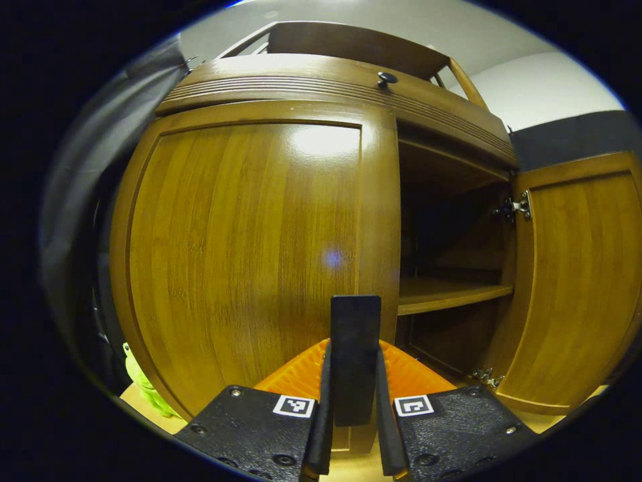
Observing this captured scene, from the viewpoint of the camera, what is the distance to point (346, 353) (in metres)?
0.120

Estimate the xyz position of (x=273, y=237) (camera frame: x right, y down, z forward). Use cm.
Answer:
(-3.5, -0.3, 15.4)

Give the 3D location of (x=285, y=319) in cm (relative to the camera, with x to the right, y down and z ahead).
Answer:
(-2.7, 6.5, 14.7)

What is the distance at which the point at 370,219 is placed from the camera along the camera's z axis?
0.160 m

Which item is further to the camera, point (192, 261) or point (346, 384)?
point (192, 261)

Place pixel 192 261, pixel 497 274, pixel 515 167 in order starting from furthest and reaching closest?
pixel 497 274
pixel 515 167
pixel 192 261

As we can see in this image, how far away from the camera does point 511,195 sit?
24.6cm

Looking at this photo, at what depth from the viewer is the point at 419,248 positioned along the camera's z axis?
0.510 meters

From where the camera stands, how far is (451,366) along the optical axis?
1.114 ft

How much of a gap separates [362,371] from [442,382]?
0.193 feet

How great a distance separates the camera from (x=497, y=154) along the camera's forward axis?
0.694 ft

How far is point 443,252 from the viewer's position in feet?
1.402

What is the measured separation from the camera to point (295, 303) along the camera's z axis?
0.490 feet

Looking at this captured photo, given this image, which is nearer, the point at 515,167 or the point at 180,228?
the point at 180,228

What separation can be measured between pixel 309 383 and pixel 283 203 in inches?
5.23

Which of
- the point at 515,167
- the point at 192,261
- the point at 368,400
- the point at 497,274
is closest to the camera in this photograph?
the point at 368,400

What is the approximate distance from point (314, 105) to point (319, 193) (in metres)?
0.095

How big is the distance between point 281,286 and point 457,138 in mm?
273

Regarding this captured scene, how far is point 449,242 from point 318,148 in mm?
392

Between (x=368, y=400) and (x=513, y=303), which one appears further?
(x=513, y=303)

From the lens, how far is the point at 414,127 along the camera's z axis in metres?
0.196

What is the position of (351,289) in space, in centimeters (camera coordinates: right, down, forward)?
(2.2, 4.1, 15.5)

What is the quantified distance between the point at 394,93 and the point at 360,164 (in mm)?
149
